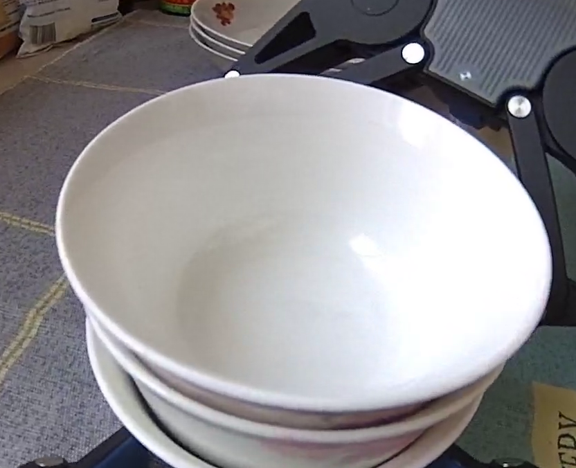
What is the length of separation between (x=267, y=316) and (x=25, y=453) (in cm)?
9.2

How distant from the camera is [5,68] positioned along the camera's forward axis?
37.0 centimetres

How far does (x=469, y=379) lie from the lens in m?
0.077

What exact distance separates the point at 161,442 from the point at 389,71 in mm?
131

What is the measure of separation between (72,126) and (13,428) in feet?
0.668

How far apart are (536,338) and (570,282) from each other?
84 millimetres

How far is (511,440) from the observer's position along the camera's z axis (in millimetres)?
167

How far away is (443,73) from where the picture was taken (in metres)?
0.154

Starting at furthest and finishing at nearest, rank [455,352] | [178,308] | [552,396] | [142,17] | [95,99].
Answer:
1. [142,17]
2. [95,99]
3. [552,396]
4. [178,308]
5. [455,352]

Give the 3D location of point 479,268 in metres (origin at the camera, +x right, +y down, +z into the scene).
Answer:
(0.047, 0.007, 0.121)

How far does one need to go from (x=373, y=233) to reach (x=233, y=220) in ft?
0.133

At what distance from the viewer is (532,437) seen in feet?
0.551

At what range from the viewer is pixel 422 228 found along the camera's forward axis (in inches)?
5.54

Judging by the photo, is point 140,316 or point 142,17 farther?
point 142,17

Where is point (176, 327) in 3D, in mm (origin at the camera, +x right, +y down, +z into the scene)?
(-28, 23, 127)

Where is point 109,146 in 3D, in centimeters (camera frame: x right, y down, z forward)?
(-4.3, -2.2, 11.9)

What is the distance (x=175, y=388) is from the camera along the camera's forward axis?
3.23 inches

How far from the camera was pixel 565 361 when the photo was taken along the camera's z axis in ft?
0.652

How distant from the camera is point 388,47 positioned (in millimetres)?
165

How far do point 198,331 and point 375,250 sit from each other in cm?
5.6

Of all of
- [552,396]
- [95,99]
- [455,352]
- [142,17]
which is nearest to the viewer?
[455,352]

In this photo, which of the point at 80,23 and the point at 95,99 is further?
the point at 80,23

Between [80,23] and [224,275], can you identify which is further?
[80,23]
